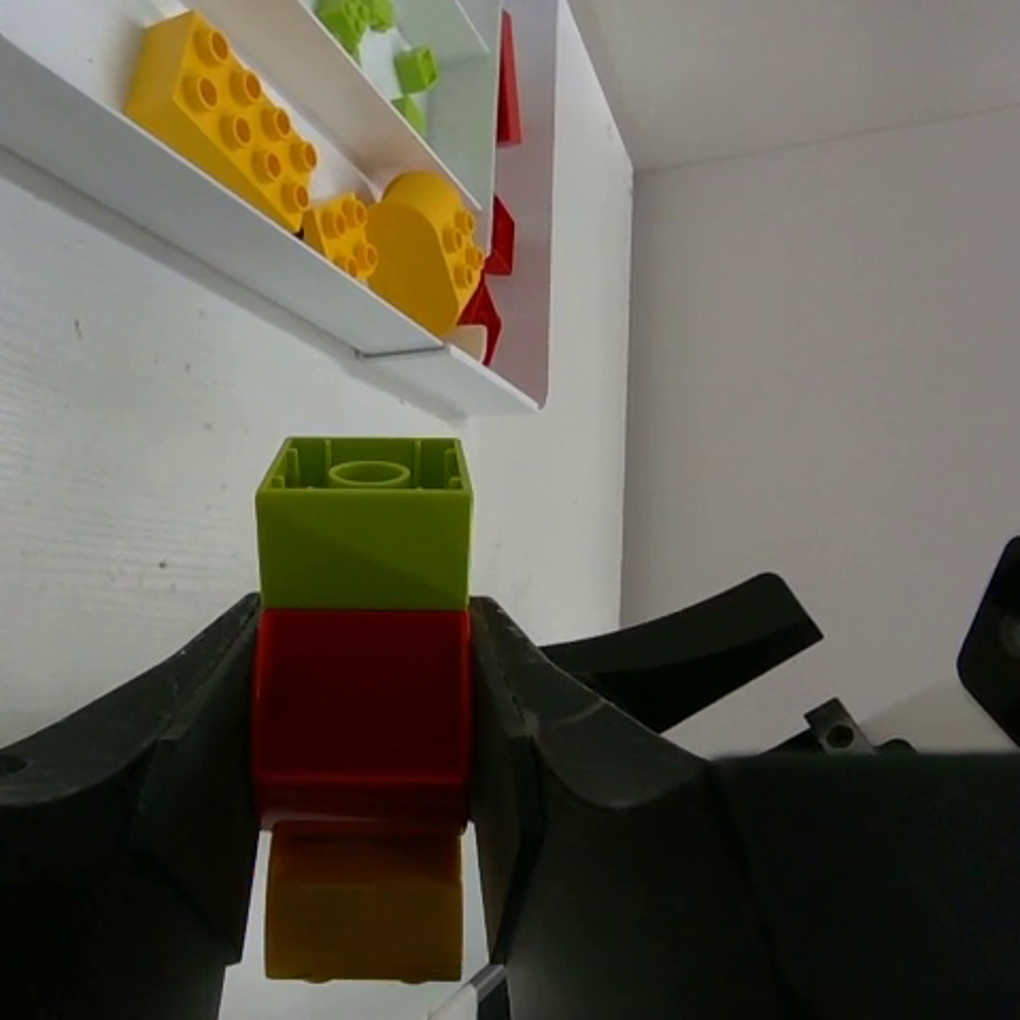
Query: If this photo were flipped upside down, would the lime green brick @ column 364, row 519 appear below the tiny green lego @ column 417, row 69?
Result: No
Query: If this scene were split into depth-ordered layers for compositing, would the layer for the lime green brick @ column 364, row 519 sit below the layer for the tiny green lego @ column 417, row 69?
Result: No
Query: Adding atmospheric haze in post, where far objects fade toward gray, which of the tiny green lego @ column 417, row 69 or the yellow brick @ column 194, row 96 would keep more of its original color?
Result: The yellow brick
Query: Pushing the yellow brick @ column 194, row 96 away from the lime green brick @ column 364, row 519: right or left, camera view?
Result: Left
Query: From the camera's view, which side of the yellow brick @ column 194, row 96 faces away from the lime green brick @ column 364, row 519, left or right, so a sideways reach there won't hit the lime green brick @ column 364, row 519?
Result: Left
